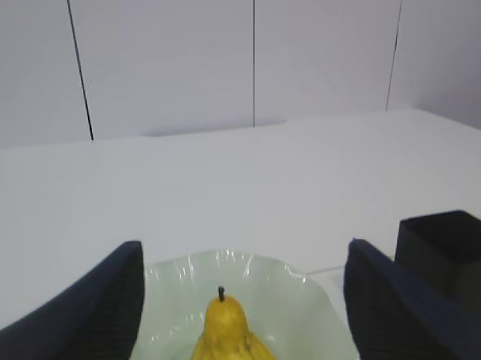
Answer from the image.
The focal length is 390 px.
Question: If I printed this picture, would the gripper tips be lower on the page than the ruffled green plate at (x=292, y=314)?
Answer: no

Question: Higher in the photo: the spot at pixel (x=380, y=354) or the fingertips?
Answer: the fingertips

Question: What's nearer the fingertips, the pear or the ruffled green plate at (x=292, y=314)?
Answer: the pear

